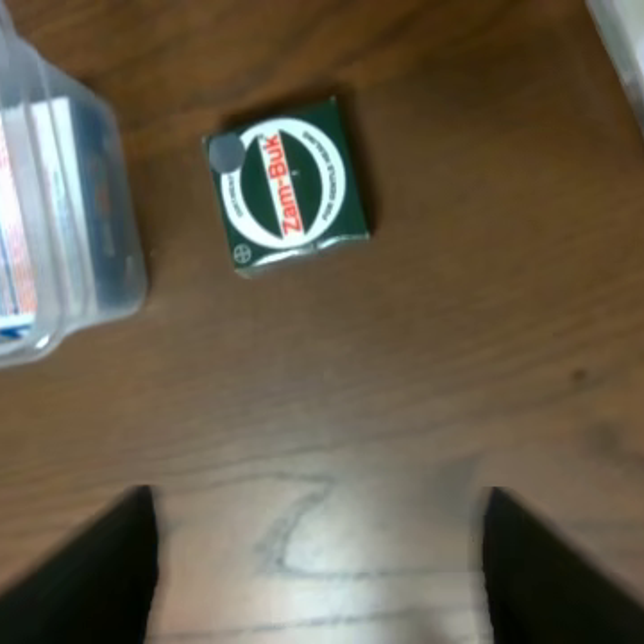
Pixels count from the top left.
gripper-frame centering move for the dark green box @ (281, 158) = left: 17 mm / up: 30 mm
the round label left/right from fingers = left: 17 mm
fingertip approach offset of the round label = 181 mm
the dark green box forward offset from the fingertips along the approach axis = 187 mm
